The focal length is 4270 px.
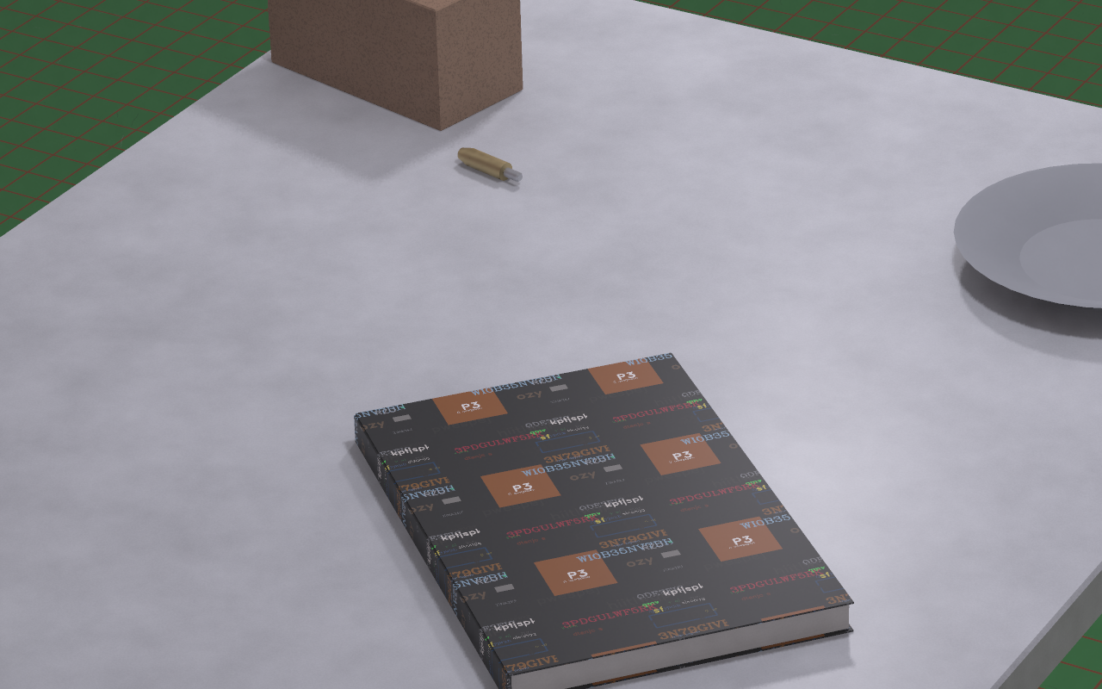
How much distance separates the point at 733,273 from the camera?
226.9 cm

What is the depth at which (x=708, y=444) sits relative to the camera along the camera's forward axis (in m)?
2.087

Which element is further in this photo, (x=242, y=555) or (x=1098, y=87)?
(x=1098, y=87)

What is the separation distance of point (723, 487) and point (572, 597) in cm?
11.8

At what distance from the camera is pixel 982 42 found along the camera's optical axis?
4139 mm

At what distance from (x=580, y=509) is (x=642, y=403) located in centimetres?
10.2

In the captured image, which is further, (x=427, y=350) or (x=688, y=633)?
(x=427, y=350)

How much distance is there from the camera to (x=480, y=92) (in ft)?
7.992

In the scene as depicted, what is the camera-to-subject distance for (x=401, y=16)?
2405 millimetres

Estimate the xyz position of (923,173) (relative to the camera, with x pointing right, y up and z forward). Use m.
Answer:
(0.206, 0.094, 2.362)

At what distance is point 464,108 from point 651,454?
1.340 feet

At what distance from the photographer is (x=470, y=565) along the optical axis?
1.998 metres

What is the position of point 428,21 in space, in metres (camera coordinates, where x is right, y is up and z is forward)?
(-0.069, 0.181, 2.391)

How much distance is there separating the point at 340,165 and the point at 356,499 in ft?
1.158

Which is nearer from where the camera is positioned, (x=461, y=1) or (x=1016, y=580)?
(x=1016, y=580)

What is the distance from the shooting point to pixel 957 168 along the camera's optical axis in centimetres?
236.6

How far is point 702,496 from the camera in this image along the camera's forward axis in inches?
80.53

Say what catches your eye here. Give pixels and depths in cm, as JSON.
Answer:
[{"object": "plug", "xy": [488, 164], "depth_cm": 236.7}]
